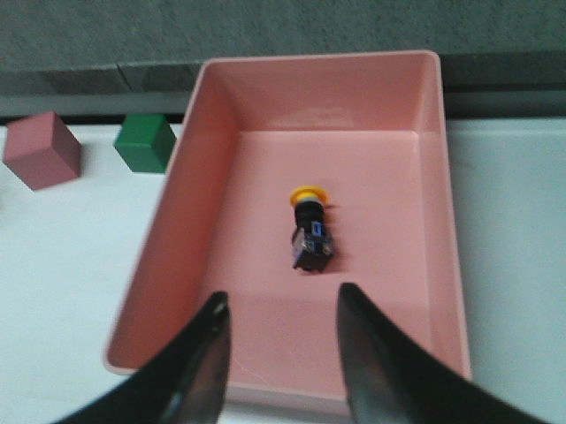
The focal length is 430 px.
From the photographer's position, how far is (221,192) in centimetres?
48.6

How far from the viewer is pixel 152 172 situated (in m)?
0.531

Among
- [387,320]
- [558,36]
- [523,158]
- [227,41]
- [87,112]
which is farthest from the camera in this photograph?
[87,112]

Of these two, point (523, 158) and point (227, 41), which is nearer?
point (523, 158)

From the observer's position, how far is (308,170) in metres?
0.488

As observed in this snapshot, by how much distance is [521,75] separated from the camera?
43.5 centimetres

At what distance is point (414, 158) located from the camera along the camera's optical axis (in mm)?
474

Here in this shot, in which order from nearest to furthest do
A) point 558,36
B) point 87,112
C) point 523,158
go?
point 558,36
point 523,158
point 87,112

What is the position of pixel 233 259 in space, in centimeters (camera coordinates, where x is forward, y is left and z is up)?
(43.7, 4.7, -5.8)

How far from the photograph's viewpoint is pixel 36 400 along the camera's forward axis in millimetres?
399

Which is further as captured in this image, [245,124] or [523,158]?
[245,124]

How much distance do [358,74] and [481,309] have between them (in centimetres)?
25.0

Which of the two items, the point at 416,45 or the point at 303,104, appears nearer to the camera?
the point at 416,45

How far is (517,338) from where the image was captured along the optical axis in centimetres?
35.8

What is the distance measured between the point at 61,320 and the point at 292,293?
0.778 ft

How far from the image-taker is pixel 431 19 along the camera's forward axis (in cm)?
46.2

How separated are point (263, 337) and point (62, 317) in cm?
21.4

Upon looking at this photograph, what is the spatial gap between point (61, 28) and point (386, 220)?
1.559ft

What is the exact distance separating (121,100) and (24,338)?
0.296 metres

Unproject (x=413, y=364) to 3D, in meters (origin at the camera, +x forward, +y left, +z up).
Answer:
(0.080, -0.024, -0.030)

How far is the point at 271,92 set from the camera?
0.478 m

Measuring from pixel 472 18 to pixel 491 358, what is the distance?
13.03 inches

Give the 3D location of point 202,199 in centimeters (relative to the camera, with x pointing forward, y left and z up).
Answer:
(44.4, 7.9, 0.3)
